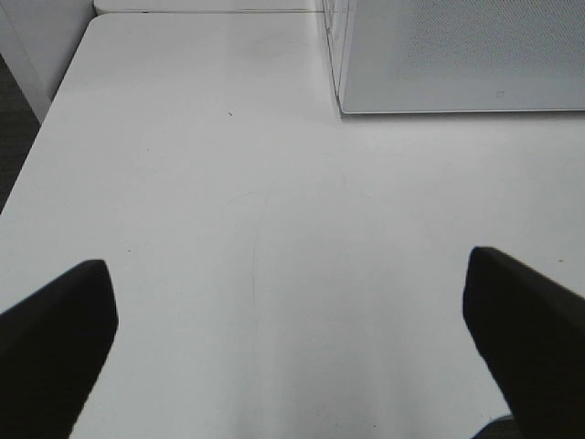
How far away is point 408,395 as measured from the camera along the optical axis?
1.130 feet

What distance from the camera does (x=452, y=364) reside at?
0.360 meters

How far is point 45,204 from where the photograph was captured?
0.454 m

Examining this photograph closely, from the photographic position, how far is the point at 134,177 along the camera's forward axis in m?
0.477

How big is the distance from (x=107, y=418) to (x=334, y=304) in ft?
0.634

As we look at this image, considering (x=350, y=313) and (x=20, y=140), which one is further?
(x=20, y=140)

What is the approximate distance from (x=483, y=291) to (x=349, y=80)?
16.08 inches

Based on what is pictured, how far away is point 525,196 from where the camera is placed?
469 mm

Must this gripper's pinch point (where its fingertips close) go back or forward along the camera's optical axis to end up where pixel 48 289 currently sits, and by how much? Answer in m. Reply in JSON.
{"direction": "back", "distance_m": 0.020}

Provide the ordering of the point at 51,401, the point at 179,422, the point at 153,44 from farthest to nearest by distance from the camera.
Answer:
the point at 153,44
the point at 179,422
the point at 51,401

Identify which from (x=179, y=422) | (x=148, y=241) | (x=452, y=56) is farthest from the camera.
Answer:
(x=452, y=56)

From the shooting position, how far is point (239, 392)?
0.343 meters

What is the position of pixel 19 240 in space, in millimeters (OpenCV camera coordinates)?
(-254, 38, 427)

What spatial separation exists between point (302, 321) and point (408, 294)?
97 millimetres

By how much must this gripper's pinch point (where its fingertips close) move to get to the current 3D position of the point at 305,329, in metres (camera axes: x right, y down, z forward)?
(0.012, 0.076, 0.254)

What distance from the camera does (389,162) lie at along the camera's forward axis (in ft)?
1.632

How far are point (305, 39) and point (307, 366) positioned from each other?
1.512 ft

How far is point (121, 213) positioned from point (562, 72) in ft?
1.588

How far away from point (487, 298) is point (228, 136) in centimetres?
43.6

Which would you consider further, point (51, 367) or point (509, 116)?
point (509, 116)

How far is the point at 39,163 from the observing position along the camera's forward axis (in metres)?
0.488

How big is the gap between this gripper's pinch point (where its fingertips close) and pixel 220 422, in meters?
0.252

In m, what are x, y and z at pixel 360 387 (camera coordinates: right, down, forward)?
(0.053, 0.144, 0.347)

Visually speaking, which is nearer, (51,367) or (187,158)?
(51,367)

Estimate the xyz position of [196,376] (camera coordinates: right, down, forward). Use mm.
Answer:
(-73, 137, 350)

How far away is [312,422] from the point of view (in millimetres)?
331

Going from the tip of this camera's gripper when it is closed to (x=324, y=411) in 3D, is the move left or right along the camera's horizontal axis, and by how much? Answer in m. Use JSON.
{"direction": "right", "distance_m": 0.025}
